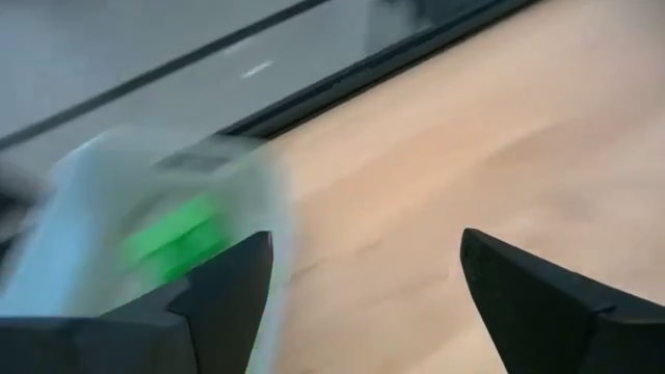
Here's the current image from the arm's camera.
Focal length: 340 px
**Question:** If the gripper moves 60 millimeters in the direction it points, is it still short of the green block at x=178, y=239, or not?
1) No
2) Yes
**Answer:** 2

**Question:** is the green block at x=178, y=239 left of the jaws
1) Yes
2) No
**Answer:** 1

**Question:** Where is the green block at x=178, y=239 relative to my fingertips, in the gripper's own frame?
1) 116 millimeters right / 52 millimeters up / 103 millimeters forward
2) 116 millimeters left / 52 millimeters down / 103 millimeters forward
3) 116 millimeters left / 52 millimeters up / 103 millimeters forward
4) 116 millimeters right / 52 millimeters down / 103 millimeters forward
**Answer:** 2

